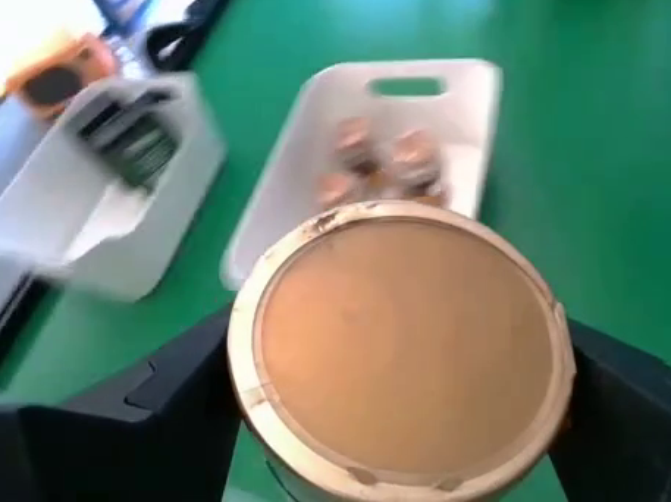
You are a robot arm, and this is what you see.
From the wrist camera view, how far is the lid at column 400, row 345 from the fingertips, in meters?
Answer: around 0.032 m
